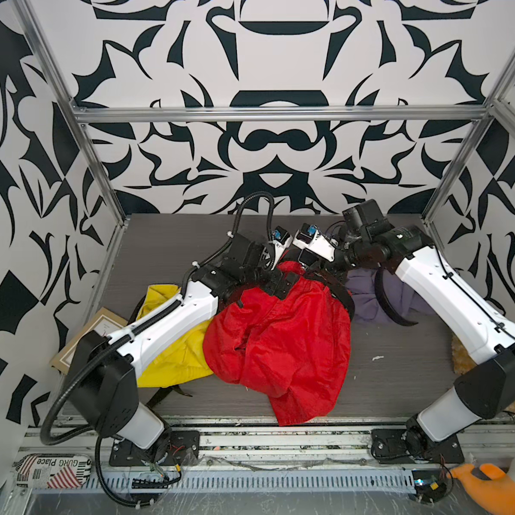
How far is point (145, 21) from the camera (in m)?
0.774
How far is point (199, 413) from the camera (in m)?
0.811
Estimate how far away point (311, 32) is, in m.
0.796
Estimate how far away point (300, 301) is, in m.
0.778
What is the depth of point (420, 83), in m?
0.894
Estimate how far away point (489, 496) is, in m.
0.683
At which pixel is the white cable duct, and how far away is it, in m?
(243, 480), 0.716 m
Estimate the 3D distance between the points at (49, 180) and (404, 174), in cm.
109.9
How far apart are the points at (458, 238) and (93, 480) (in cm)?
123.7
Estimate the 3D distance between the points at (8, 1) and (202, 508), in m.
1.182
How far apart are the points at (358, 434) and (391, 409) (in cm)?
10.9
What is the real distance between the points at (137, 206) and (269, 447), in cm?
92.3
